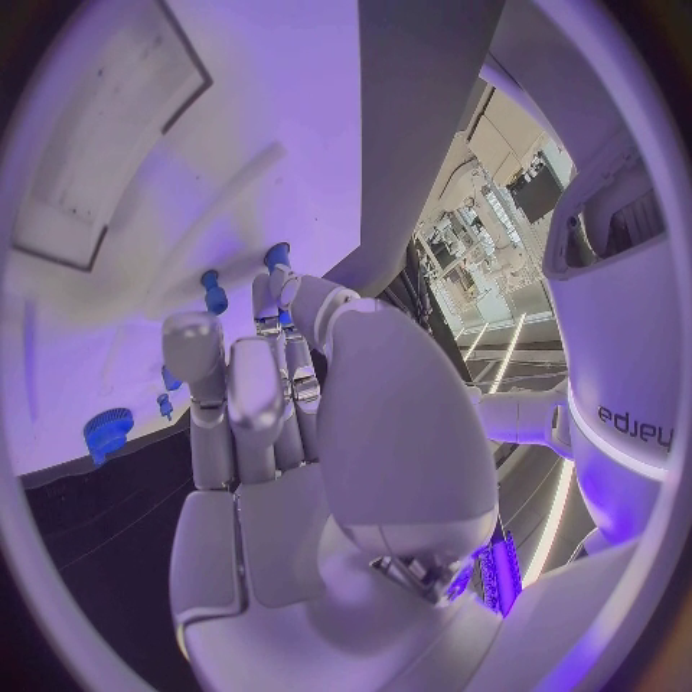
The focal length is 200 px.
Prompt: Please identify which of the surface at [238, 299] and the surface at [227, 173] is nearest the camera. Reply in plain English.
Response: Comparing the surface at [238, 299] and the surface at [227, 173], the smaller distance from the camera belongs to the surface at [227, 173].

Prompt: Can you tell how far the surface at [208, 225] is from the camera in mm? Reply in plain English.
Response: From where the picture was taken, the surface at [208, 225] is about 79 millimeters away.

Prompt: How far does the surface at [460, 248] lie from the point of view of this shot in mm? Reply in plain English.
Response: The image puts the surface at [460, 248] at a depth of 2820 millimeters.

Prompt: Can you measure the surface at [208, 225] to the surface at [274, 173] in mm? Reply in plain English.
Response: distance from the surface at [208, 225] to the surface at [274, 173] is roughly 41 millimeters

